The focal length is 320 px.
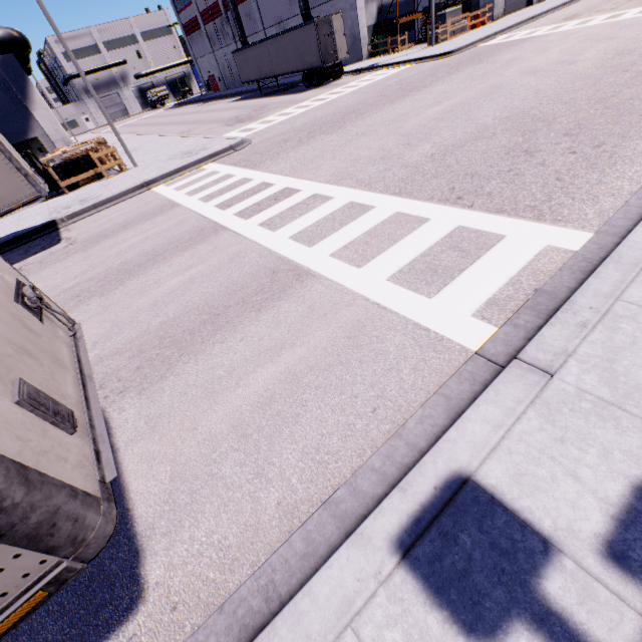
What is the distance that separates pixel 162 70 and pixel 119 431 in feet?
311

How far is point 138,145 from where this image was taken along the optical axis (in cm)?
2388

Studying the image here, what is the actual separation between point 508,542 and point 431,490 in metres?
0.53

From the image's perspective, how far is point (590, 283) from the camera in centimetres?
352

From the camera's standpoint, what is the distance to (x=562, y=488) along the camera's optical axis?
2.24 metres

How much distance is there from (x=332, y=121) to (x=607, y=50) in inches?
419

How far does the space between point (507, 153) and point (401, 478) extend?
7.78m

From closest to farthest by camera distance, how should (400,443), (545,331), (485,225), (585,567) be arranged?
(585,567) < (400,443) < (545,331) < (485,225)

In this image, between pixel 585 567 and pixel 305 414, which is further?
pixel 305 414

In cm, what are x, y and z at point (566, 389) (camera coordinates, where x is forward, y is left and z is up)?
(275, -210, -59)

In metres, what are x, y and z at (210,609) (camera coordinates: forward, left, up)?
(2.44, 0.84, -2.19)

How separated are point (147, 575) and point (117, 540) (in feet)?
1.72

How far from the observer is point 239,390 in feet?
13.1

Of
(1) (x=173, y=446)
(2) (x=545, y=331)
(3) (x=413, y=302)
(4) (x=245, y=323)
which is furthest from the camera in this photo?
(4) (x=245, y=323)

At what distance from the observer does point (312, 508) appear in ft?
9.16

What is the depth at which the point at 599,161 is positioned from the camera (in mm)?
6066

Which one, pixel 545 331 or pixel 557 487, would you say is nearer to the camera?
pixel 557 487

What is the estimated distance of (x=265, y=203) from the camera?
347 inches

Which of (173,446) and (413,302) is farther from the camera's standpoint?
(413,302)

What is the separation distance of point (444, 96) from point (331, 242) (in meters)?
11.2

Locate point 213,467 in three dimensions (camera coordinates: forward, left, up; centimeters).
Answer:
(330, 111, -151)

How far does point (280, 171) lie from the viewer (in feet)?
35.4

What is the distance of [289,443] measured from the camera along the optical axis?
3.29 meters
